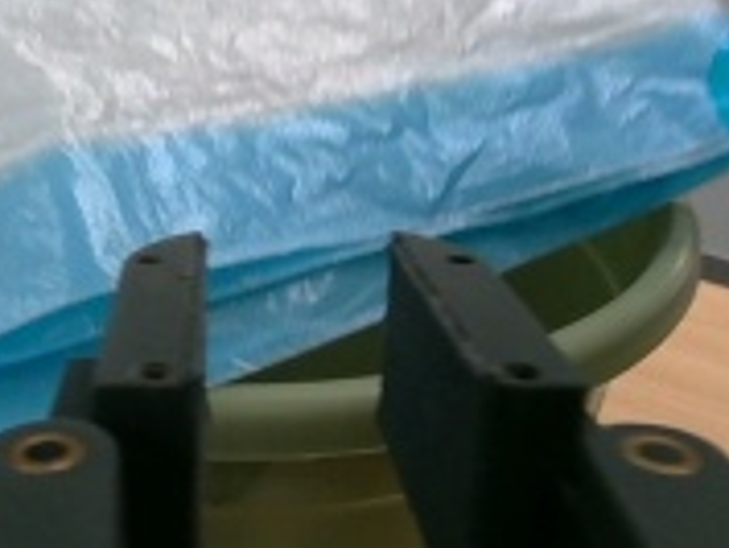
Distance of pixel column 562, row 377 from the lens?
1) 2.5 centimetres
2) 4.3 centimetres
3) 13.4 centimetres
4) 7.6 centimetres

4

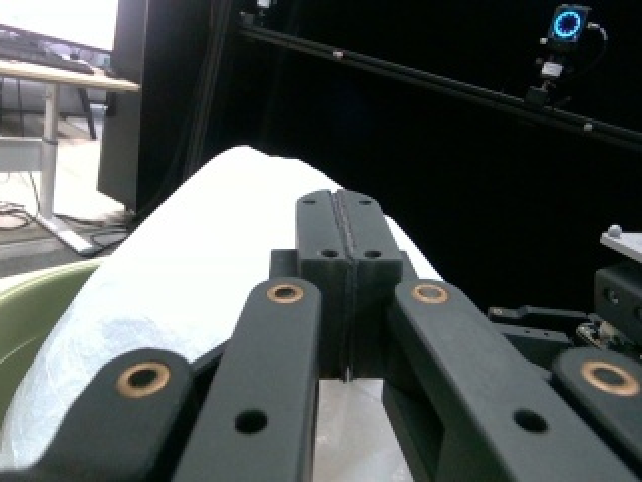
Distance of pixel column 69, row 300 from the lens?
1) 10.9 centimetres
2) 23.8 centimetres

2

